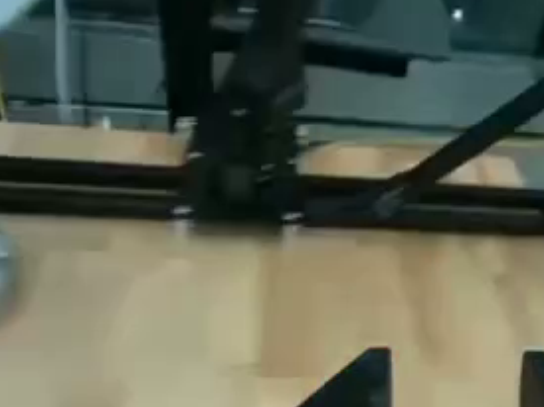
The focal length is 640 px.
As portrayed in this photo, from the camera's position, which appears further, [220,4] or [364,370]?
[220,4]

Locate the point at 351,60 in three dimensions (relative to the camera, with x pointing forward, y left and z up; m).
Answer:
(1.028, -0.129, 0.225)

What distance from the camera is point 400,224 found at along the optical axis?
700mm

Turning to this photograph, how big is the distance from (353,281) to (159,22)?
599 mm

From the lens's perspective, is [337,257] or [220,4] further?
[220,4]

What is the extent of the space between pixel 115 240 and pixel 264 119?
19.1cm

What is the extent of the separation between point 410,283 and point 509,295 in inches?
4.02

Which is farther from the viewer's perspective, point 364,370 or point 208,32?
point 208,32

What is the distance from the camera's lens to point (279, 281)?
0.62 meters

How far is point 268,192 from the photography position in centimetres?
67.1

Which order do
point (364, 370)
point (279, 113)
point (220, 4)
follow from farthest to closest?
point (220, 4) > point (279, 113) > point (364, 370)

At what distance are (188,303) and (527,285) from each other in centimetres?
33.9

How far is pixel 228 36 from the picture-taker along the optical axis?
103.6 cm

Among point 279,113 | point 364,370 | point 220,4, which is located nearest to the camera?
point 364,370

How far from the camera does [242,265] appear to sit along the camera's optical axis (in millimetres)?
637

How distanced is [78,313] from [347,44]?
2.039ft

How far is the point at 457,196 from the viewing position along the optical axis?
731 millimetres

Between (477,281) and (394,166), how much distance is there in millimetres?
215

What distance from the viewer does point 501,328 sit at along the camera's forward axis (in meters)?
0.57

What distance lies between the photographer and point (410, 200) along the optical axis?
712 mm

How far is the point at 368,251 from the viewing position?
664 millimetres

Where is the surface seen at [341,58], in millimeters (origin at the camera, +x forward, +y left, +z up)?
(1028, -113, 227)

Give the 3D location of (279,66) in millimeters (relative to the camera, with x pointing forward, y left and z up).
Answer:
(583, -10, 119)
